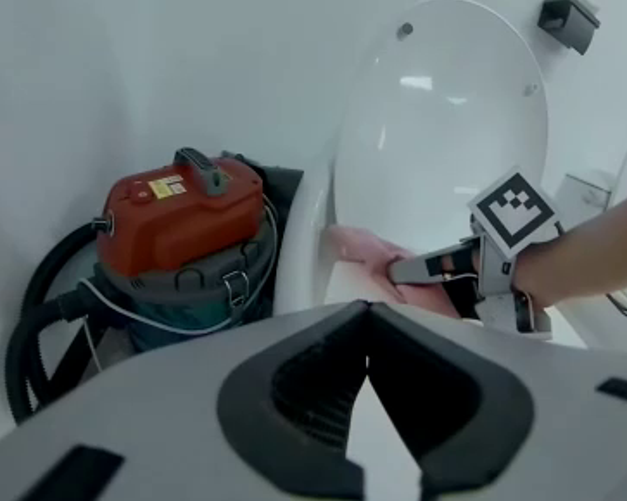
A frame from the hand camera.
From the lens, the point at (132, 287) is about 369 mm away.
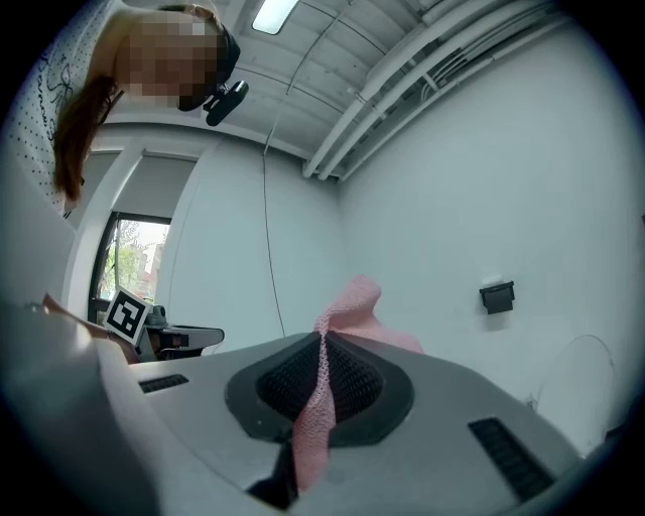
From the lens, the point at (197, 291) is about 762 mm away.
